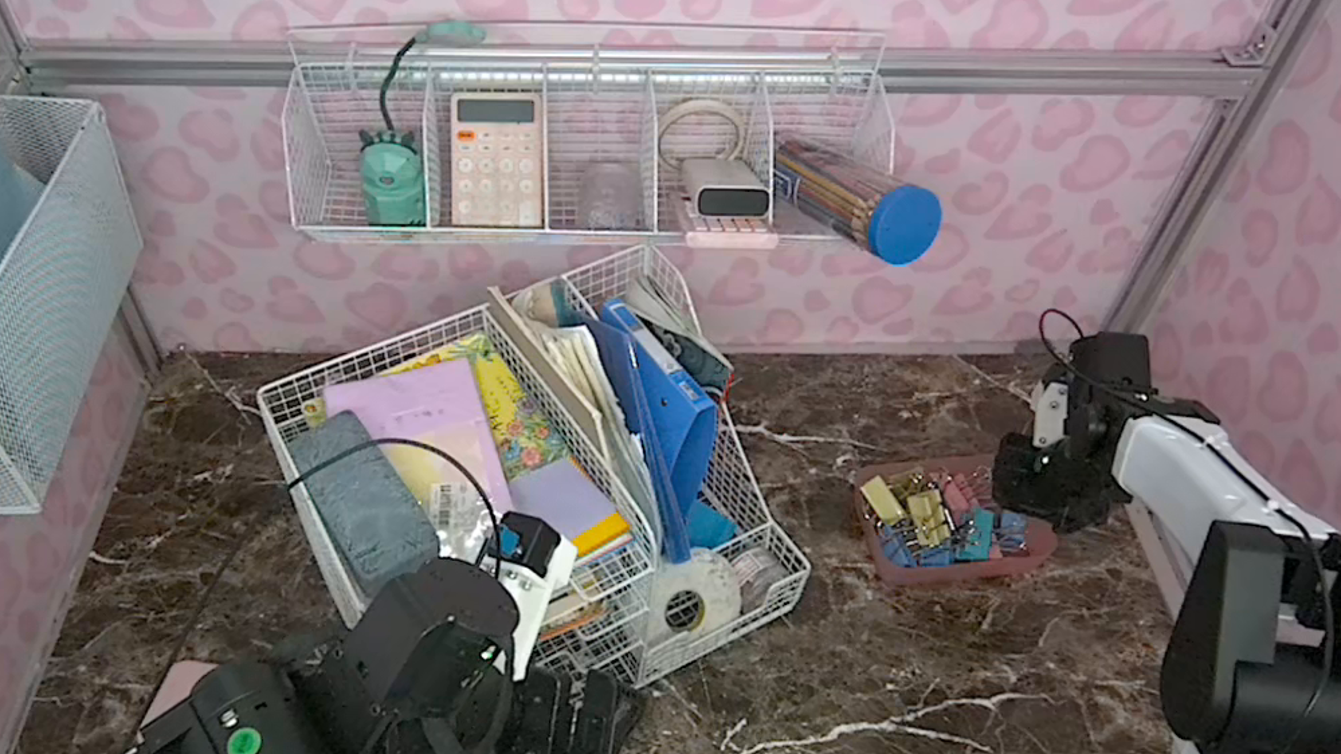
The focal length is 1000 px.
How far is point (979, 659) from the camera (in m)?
0.966
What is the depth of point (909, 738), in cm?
92.1
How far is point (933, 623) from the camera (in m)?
0.995
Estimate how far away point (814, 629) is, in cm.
99.3
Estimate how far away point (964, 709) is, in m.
0.936
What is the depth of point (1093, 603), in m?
1.009
